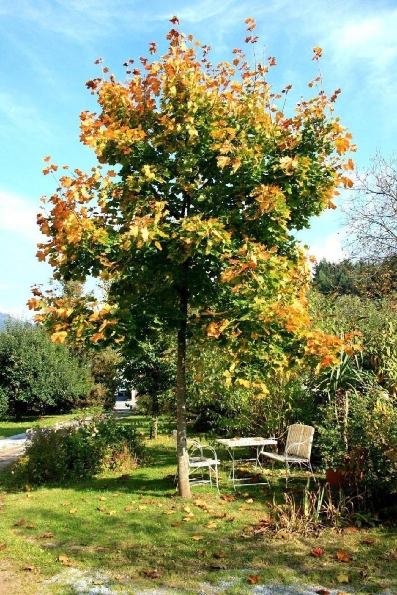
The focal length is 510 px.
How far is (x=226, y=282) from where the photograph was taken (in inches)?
225

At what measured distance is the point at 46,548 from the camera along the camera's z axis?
16.5 ft

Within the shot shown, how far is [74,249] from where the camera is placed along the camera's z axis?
621cm

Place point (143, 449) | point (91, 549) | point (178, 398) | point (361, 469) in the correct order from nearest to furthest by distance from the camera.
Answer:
point (91, 549), point (361, 469), point (178, 398), point (143, 449)

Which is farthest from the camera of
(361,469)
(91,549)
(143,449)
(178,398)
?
(143,449)

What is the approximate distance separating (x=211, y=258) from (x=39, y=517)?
3.81 m

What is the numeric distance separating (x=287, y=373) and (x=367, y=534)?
3.74 metres

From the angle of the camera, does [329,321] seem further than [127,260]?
Yes

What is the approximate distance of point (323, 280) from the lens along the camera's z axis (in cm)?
1231

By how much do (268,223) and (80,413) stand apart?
679 inches

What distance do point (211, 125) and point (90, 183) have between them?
1.71 metres

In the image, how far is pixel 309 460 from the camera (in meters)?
7.42

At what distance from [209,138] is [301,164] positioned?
127 centimetres

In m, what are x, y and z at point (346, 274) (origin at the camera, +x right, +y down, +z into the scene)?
(8.48, -1.33, 28.97)

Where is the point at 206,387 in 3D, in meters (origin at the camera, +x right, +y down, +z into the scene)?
(0.16, 1.82, 10.30)

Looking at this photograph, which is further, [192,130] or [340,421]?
[340,421]

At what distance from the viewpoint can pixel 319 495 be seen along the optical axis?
6121 millimetres

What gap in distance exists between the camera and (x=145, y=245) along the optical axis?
5945mm

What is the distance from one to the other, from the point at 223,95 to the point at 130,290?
9.16 feet

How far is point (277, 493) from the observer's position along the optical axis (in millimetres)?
7152

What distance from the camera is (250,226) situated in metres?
6.21

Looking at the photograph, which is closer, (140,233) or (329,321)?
(140,233)

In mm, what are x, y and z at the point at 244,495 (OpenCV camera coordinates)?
(640, 2756, 7070)
